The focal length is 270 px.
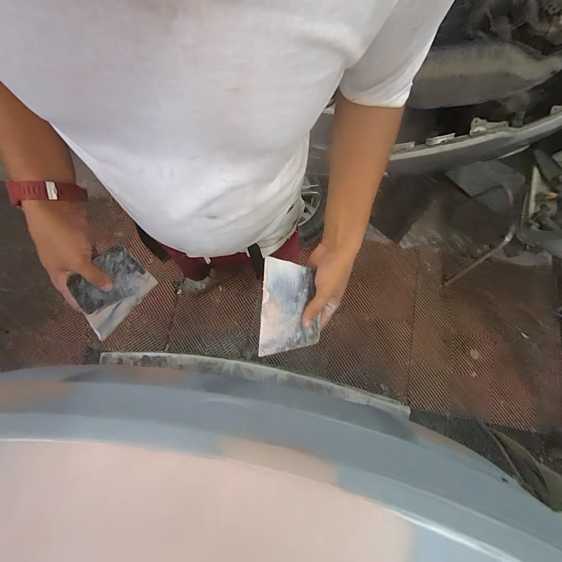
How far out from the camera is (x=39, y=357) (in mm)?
1419

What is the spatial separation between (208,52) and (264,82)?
0.040 meters

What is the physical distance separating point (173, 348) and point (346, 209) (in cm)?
121.7

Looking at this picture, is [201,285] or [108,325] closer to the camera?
[108,325]

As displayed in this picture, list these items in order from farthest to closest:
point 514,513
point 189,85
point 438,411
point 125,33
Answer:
point 438,411 > point 514,513 > point 189,85 > point 125,33

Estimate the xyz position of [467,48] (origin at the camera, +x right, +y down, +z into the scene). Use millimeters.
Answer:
(460, -573, 661)

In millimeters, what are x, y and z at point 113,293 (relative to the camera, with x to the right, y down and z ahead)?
(-267, 20, 428)

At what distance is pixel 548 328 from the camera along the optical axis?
1.313m

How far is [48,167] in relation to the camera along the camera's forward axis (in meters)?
0.332

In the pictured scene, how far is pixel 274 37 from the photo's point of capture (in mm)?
172

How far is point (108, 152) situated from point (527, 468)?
1031 millimetres

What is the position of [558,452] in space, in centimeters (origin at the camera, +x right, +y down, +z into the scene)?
(119.8, 73.9, 115.9)

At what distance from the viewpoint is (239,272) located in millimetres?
1433

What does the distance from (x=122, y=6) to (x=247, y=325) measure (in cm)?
128.1

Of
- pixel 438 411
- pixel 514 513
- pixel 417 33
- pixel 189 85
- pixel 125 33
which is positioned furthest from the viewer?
pixel 438 411

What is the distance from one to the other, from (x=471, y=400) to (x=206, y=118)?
162.3cm

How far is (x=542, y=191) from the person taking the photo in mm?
1015

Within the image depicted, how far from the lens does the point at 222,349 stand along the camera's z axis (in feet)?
4.409

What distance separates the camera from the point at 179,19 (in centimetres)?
15.6

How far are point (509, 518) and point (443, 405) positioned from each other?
112.3 centimetres

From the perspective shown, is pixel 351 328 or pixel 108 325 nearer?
pixel 108 325

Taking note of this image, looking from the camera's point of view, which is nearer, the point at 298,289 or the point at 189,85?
the point at 189,85

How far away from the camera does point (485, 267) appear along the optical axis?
1.396 meters
